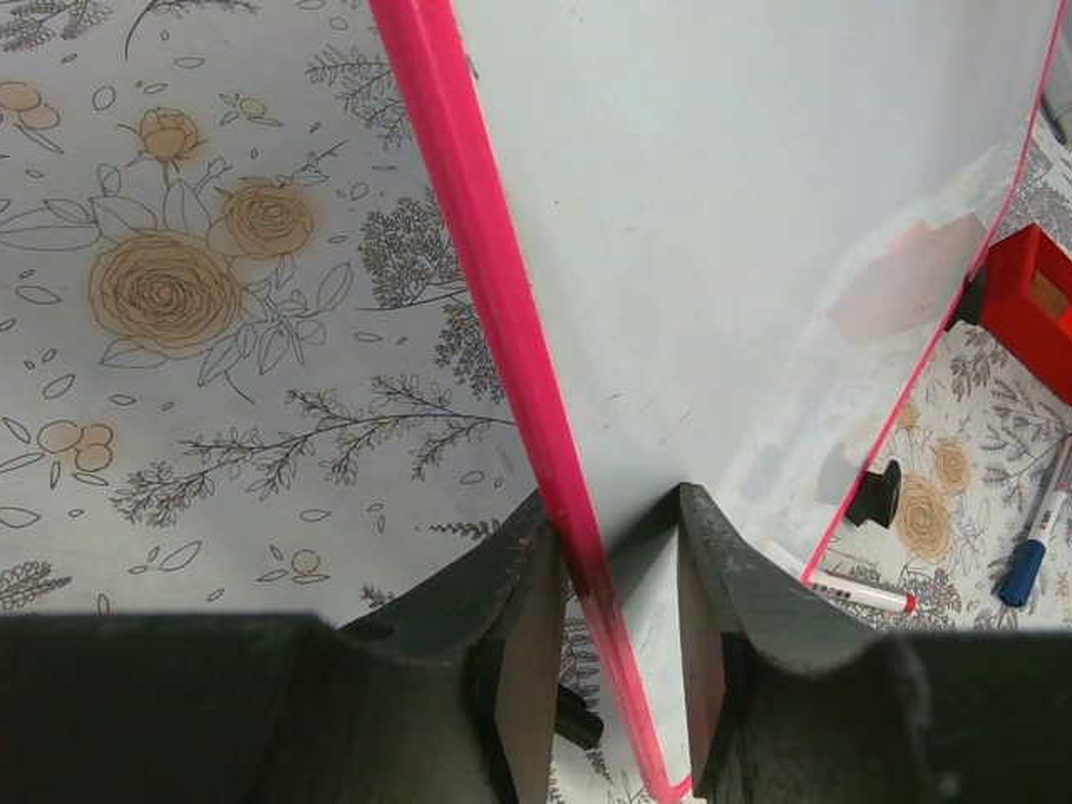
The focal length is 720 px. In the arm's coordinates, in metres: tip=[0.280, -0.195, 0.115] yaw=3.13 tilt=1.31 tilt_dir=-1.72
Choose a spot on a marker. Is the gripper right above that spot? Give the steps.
Marker: at (1019, 582)
Spot straight below the gripper: (619, 500)
Error right in the picture ~ 0.281 m
Error up in the picture ~ 0.021 m (measured parallel to the ground, though from here the point appears below the landing spot)
Picture right, in the arm's axes = (cos(yaw), sin(yaw)) = (cos(3.13), sin(3.13)) = (-1.000, 0.012)
Picture up, in the arm's axes = (-sin(yaw), cos(yaw)) = (-0.012, -1.000)
Move = error right * picture right + error up * picture up = 0.281 * (-1.000, 0.012) + 0.021 * (-0.012, -1.000) = (-0.281, -0.018) m
Target = tip + move = (0.280, -0.195) + (-0.281, -0.018) = (-0.001, -0.213) m
Distance to move = sqrt((-0.281)**2 + (-0.018)**2) = 0.282 m
Lined up (within 0.02 m)? 0.282 >= 0.02, so no
